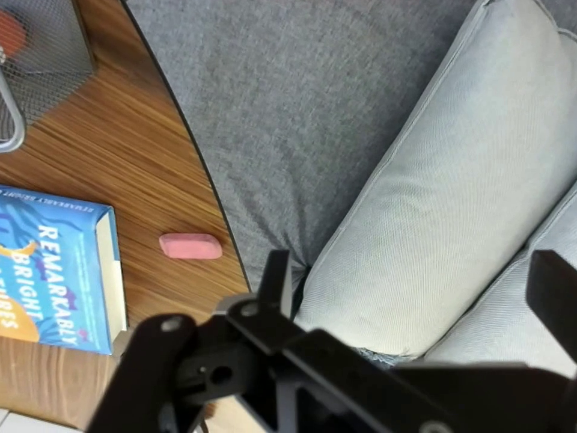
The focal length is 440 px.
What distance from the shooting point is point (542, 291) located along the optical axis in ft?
0.47

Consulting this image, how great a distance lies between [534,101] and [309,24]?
0.37 m

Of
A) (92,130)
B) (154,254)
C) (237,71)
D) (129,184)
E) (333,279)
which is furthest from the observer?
(333,279)

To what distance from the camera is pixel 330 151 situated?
0.85 metres

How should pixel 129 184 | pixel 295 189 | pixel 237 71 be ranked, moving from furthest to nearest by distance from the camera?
pixel 295 189 > pixel 237 71 > pixel 129 184

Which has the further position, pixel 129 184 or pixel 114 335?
pixel 114 335

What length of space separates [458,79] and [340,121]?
9.93 inches

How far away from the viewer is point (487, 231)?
70.1 centimetres

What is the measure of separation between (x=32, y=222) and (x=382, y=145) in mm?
611

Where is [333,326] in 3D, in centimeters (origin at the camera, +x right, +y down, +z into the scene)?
(9.2, 22.4, 88.9)

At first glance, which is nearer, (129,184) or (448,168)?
(129,184)

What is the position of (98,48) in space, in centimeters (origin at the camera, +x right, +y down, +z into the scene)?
(-13.0, -11.6, 31.7)

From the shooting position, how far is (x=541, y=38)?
56.7 centimetres

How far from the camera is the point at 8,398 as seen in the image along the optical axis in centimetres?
215.1

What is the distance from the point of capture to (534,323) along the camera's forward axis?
2.417 feet

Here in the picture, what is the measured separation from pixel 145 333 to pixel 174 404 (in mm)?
20

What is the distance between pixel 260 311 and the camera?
0.381ft

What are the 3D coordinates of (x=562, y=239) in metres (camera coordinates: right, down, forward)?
(0.433, 0.036, 0.663)

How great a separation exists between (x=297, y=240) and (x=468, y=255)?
14.67 inches

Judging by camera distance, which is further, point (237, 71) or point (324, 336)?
point (237, 71)

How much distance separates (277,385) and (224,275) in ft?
1.06

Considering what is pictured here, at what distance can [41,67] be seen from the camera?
32.6cm

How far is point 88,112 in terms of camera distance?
34.5 centimetres
